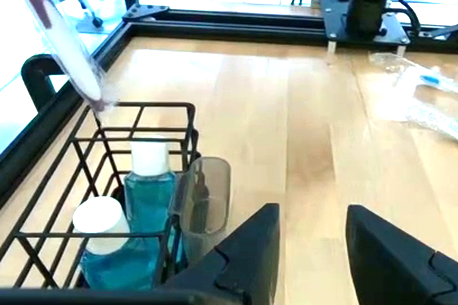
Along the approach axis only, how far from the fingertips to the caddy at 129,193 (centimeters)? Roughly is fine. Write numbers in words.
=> Twelve centimetres.
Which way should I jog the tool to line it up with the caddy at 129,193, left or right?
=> Left.
